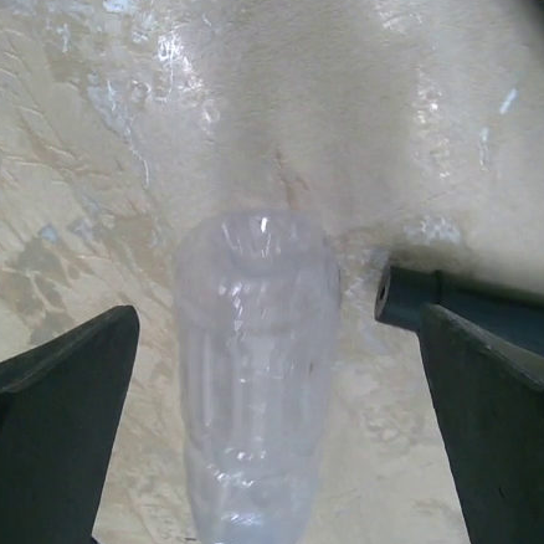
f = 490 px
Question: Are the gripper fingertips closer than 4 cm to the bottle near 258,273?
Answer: no

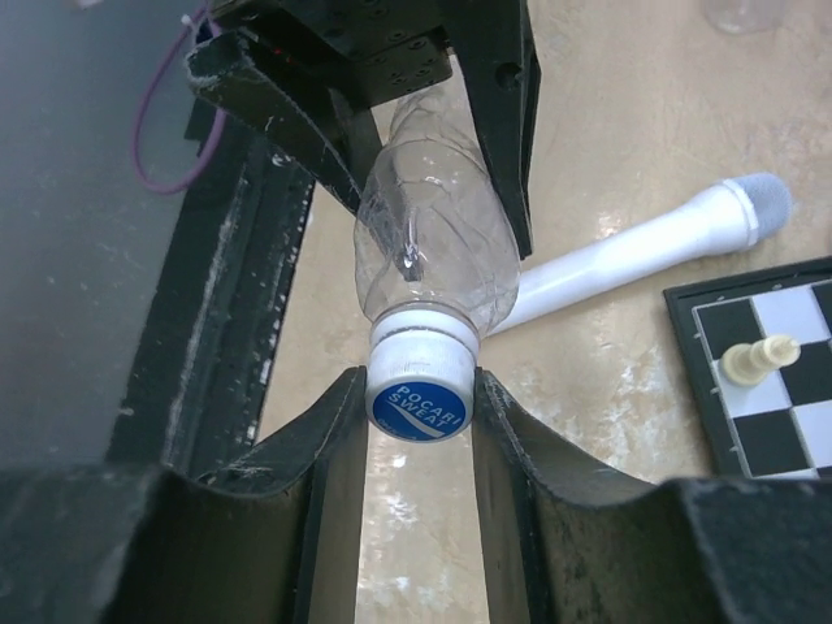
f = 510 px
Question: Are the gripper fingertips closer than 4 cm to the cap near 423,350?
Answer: yes

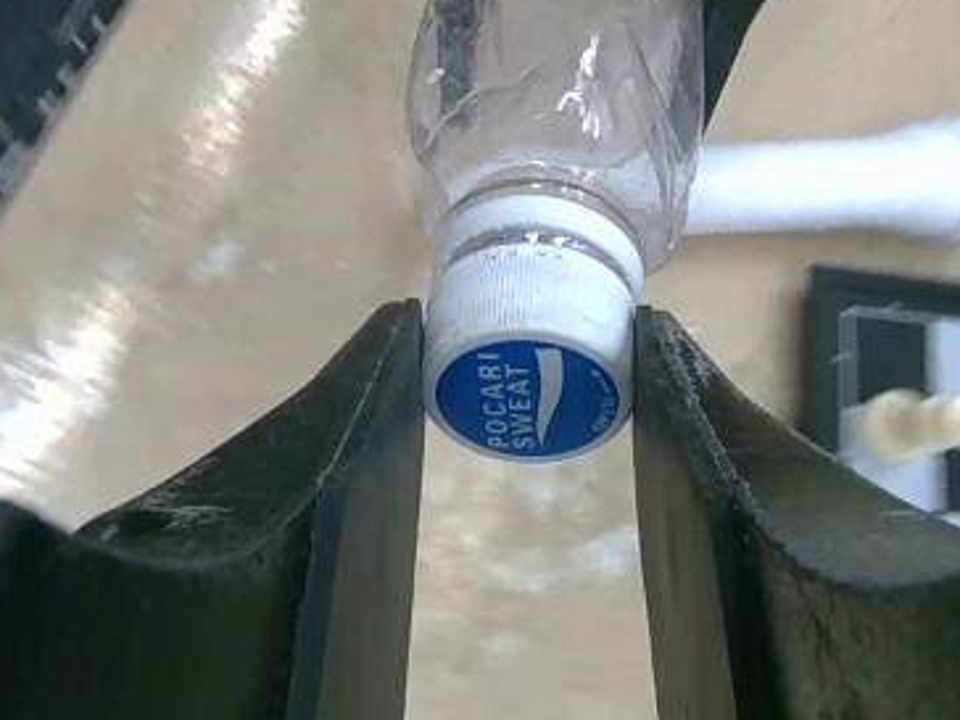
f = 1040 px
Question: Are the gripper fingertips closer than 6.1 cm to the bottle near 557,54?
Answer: yes

